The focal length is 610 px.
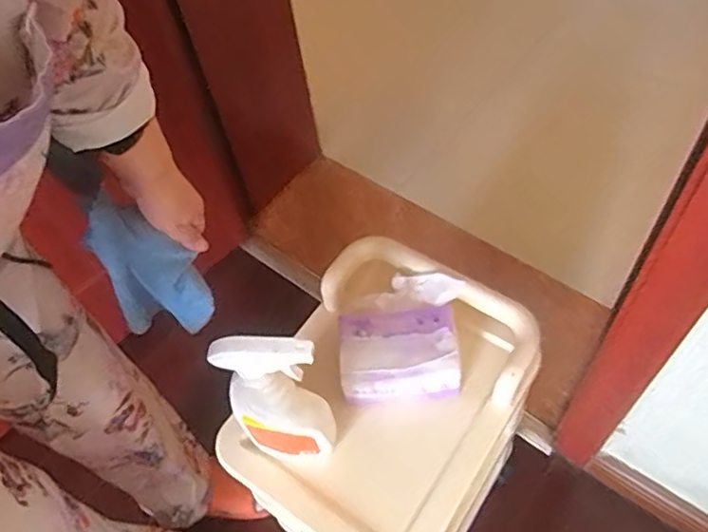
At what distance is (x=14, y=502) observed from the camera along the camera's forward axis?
0.60 meters

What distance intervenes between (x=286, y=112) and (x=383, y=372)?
0.82 metres

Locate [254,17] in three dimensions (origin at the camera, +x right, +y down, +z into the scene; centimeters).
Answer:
(-17.9, -44.8, 109.7)

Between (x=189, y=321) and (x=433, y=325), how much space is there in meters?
0.29

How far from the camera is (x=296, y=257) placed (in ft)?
4.40

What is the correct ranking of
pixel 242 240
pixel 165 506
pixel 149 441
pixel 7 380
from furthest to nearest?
pixel 242 240
pixel 165 506
pixel 149 441
pixel 7 380

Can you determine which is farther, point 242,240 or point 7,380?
point 242,240

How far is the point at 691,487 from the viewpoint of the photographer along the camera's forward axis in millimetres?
871

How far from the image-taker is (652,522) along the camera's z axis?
38.43 inches

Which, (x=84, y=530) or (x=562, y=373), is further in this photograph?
(x=562, y=373)

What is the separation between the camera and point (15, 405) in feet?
2.07

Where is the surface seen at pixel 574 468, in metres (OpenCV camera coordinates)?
(0.373, 0.343, 1.028)

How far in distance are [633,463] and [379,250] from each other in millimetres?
540

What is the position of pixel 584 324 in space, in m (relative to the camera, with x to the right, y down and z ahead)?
(0.444, 0.113, 1.172)

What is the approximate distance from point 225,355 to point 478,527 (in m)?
0.69

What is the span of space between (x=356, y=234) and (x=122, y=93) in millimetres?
928

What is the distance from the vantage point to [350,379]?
66.9 centimetres

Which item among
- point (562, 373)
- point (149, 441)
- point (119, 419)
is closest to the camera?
point (119, 419)

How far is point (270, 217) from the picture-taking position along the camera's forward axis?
1.39 metres

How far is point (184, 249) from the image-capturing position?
0.63 m

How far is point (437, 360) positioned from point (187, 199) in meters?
0.32

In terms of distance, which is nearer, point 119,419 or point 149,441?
point 119,419

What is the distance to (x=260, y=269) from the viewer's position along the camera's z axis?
133.3cm
